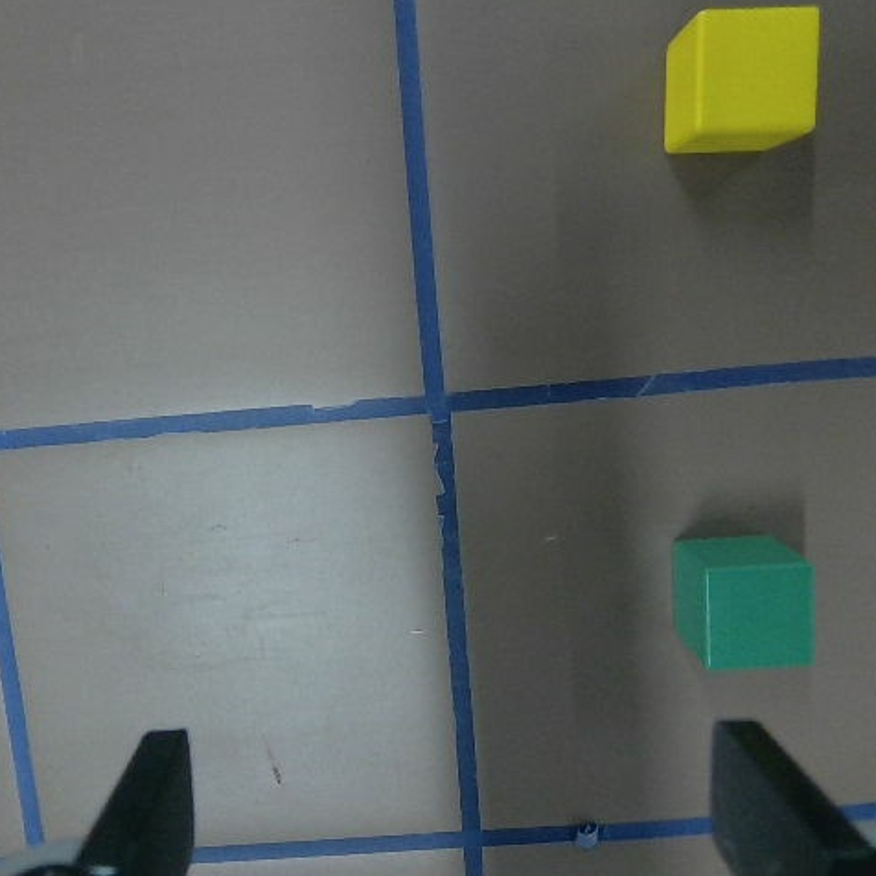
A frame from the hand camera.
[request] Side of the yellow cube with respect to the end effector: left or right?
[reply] right
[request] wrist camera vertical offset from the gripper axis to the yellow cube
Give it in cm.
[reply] up: 18.9 cm
